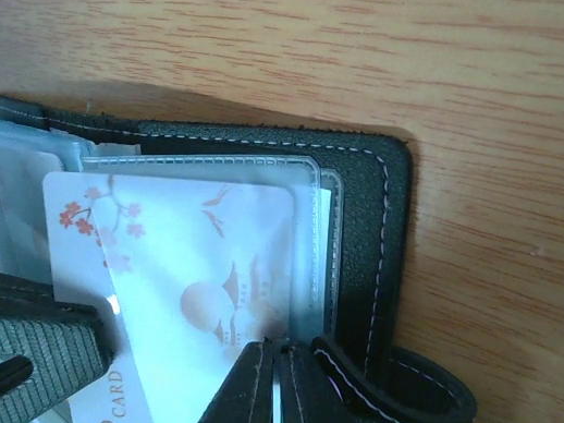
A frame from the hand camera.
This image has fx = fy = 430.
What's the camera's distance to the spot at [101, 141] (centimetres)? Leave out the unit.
10.5
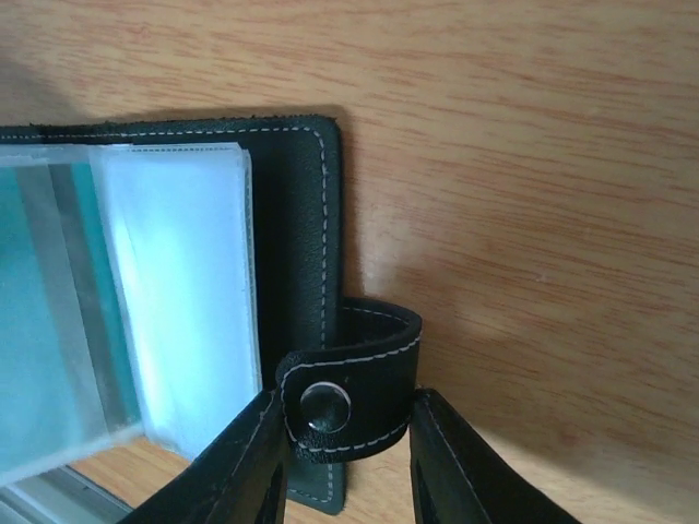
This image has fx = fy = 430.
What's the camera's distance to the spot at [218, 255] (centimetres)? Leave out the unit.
9.4
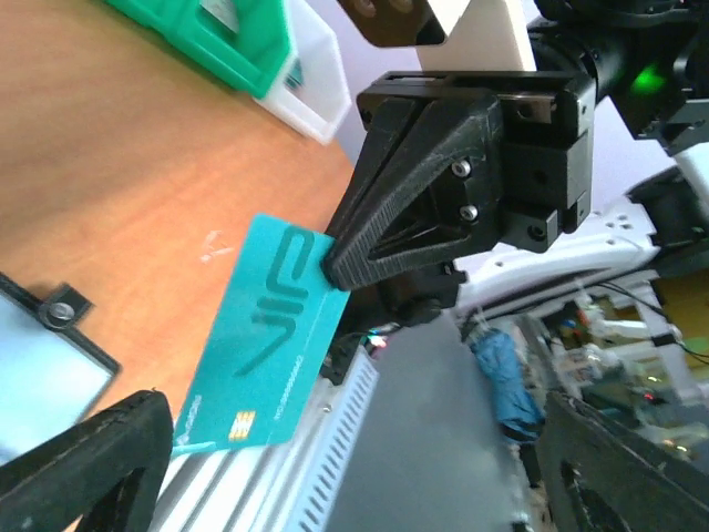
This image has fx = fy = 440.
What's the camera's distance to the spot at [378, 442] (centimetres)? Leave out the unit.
48.1
